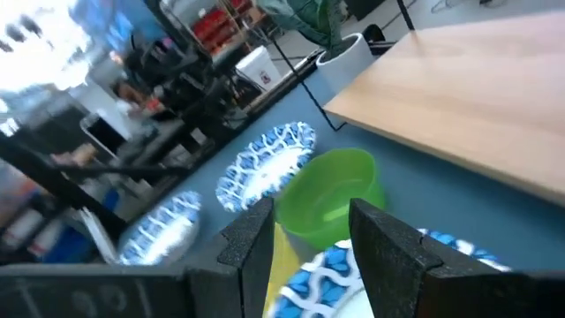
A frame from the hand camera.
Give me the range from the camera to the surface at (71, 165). The surface at (71, 165) sits 65.8cm from the camera.
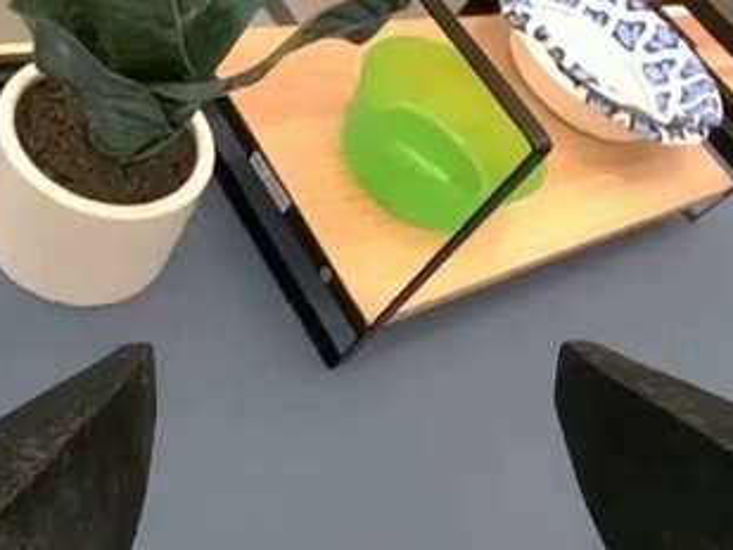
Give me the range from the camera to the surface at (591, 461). The surface at (591, 461) sits 10.0cm from the camera.
